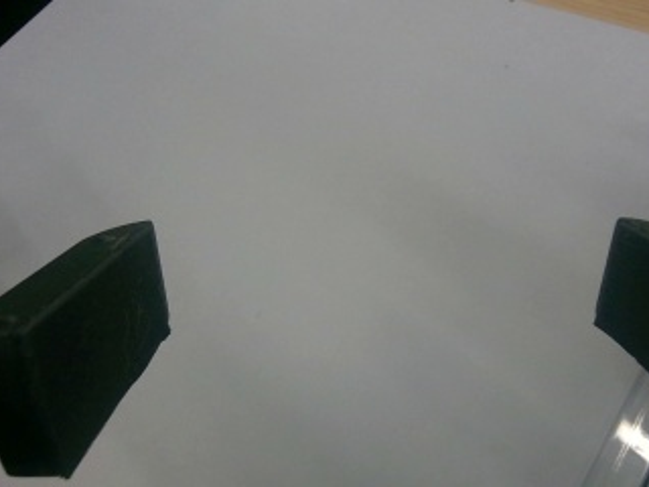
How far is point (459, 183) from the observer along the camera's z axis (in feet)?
0.746

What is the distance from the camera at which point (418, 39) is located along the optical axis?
0.280 m

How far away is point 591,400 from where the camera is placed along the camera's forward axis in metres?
0.168

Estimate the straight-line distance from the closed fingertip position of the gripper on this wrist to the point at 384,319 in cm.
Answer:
10.3

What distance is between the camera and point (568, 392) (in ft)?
0.564

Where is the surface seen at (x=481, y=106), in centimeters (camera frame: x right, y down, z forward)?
(8.9, -7.7, 24.3)

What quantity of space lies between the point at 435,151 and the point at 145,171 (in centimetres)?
19.3

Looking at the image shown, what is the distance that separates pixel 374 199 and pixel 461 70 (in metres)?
0.099

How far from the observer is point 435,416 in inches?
7.28

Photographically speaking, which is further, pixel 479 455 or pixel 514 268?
pixel 514 268

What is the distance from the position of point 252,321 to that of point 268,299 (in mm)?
14

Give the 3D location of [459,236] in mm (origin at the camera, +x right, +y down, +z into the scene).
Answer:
(67, -4, 215)

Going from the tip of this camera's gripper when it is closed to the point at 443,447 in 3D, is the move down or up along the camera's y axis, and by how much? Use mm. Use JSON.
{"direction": "down", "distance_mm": 76}

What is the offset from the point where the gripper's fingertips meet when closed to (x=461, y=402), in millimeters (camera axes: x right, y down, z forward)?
(43, 59, 72)

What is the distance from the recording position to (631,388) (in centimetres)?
16.5

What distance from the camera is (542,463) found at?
0.542 ft

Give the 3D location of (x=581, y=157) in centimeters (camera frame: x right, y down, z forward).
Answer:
(12.8, -4.3, 21.2)

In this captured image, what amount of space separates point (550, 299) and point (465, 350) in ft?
0.144

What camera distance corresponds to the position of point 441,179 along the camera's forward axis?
23.2 centimetres

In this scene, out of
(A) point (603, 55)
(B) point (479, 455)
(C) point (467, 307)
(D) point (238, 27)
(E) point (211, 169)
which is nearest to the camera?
(B) point (479, 455)

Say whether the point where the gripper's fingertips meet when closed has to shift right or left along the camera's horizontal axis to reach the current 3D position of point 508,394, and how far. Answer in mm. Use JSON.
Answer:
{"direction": "right", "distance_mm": 61}

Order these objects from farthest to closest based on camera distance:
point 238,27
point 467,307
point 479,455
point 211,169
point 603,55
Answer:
1. point 238,27
2. point 211,169
3. point 603,55
4. point 467,307
5. point 479,455

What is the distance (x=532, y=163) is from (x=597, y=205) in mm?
38

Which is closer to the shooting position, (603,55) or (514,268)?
(514,268)

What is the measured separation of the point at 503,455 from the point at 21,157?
1.274 feet

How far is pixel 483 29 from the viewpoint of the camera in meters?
0.267
